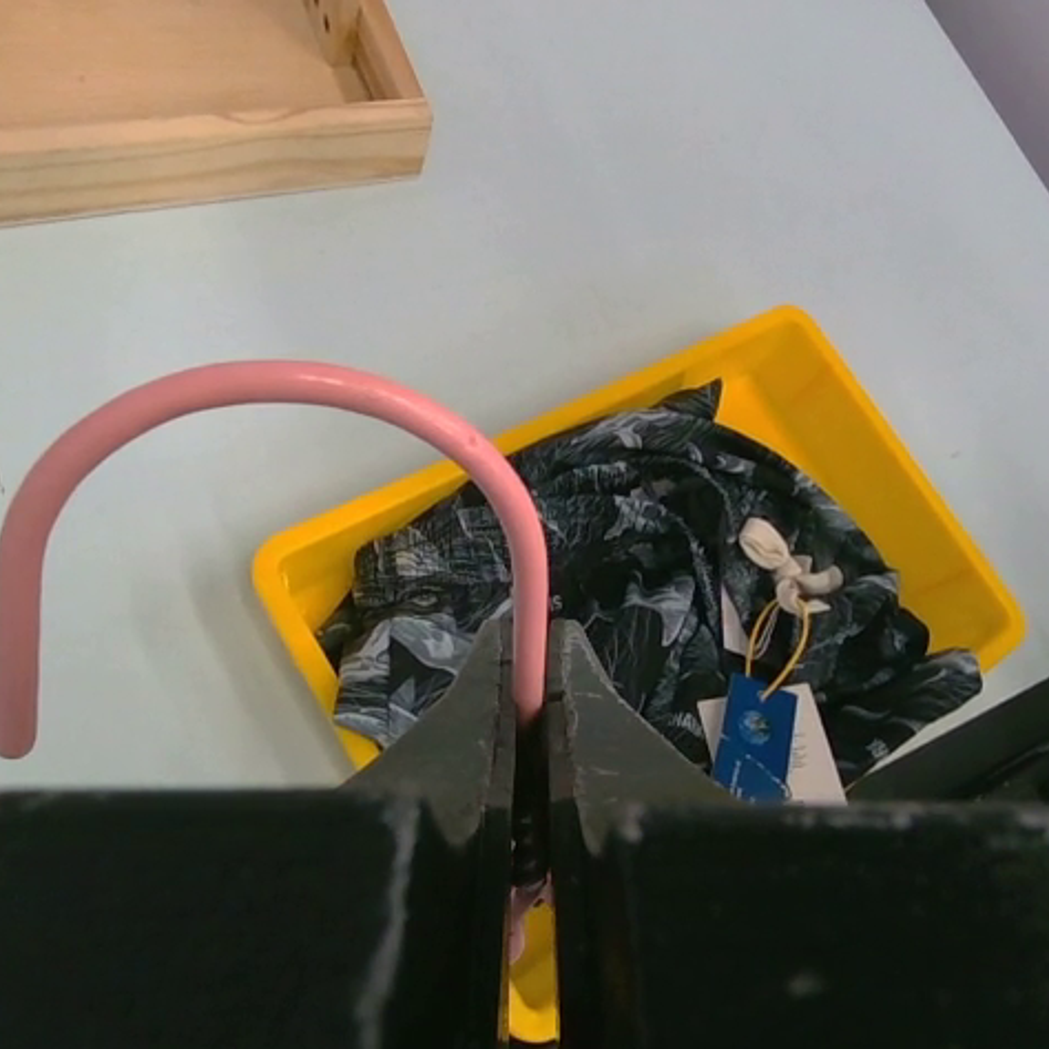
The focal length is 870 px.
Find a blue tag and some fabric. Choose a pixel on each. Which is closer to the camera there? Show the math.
Blue tag: at (755, 735), depth ≈ 41.7 cm
Fabric: at (649, 492), depth ≈ 46.6 cm
Depths: 41.7 < 46.6
Closer to the camera: blue tag
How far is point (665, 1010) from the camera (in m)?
0.030
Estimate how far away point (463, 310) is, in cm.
54.6
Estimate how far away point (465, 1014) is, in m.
0.061
